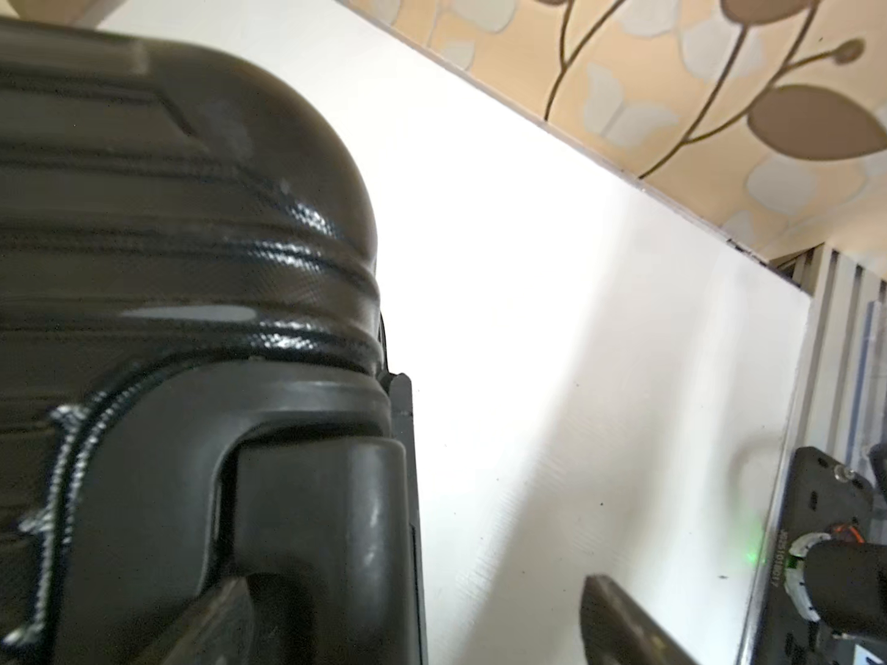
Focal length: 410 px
The suitcase at (35, 181) lies roughly 11.9 cm from the fingertips.
